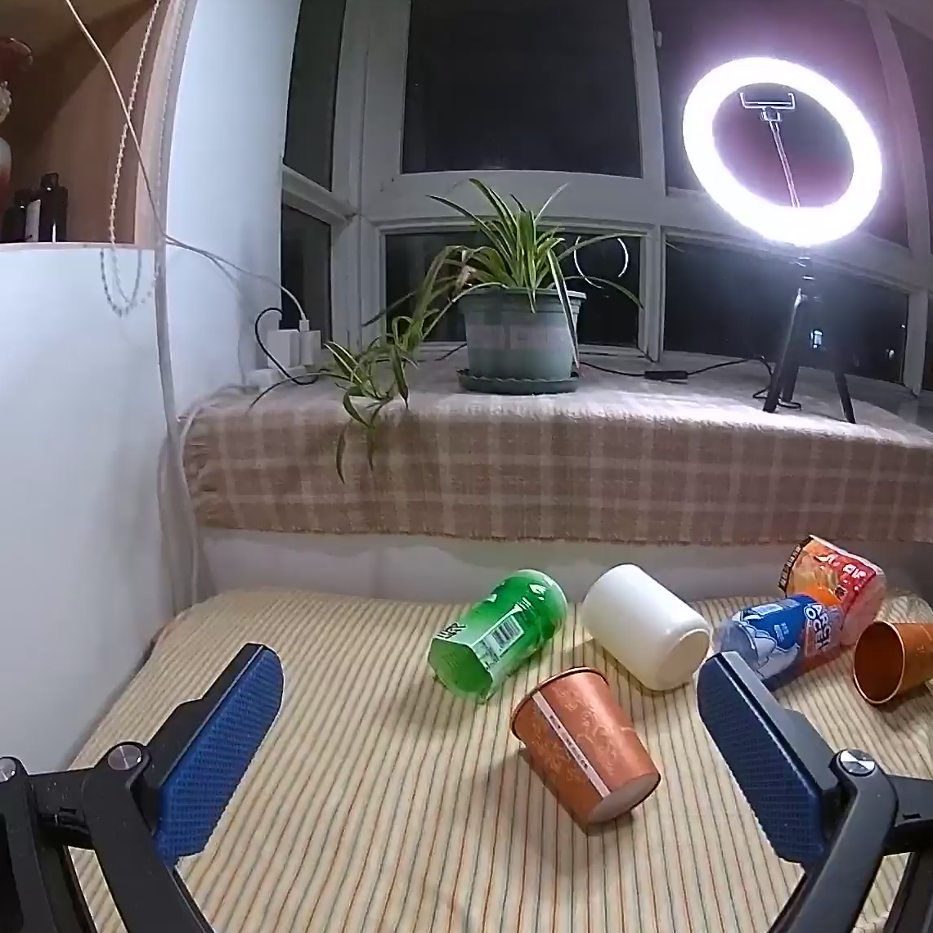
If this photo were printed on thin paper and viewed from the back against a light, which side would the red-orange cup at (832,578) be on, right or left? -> left
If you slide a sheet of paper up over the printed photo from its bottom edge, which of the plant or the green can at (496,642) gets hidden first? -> the green can
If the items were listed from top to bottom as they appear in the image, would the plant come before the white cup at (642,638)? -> yes
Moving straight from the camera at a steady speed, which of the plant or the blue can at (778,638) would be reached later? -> the plant
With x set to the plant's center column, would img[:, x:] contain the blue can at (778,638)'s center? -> yes
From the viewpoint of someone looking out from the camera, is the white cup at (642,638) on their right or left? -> right
